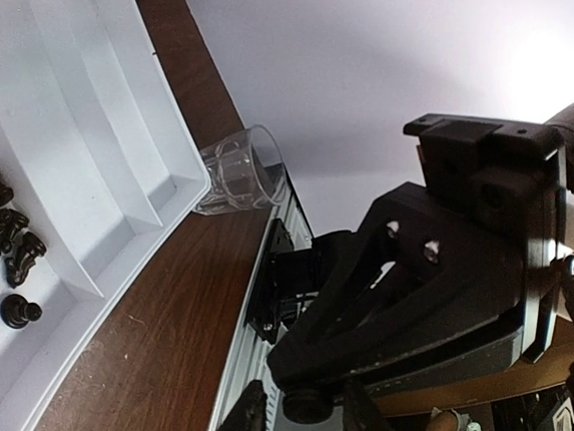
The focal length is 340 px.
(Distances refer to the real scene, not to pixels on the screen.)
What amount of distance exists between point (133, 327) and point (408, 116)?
1.577 feet

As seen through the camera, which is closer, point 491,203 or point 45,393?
point 491,203

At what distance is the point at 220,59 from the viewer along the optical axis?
0.495 metres

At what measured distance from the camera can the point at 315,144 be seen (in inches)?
22.38

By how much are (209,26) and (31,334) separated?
479 millimetres

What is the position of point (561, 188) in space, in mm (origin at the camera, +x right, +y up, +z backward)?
(82, 8, -77)

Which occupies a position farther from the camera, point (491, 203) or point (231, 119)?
point (231, 119)

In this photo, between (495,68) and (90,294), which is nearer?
(90,294)

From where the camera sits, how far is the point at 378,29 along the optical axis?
0.433m

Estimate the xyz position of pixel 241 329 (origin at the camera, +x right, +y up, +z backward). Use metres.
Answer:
(-0.054, -0.134, -0.381)

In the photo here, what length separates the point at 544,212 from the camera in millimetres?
75

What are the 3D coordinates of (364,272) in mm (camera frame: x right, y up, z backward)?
(27, -20, -116)

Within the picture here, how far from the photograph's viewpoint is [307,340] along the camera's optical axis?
0.100 meters

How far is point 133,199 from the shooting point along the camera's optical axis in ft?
0.784

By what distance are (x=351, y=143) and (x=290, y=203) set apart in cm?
15.8

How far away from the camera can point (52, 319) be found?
167 millimetres

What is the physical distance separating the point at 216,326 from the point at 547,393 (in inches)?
204.10

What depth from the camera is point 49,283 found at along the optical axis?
172 mm

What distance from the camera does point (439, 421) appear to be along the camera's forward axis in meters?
0.772

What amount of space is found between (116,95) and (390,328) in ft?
0.926

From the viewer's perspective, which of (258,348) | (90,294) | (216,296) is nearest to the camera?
(90,294)

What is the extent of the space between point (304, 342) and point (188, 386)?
0.747ft

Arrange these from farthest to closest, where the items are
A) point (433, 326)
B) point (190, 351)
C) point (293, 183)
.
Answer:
point (293, 183), point (190, 351), point (433, 326)
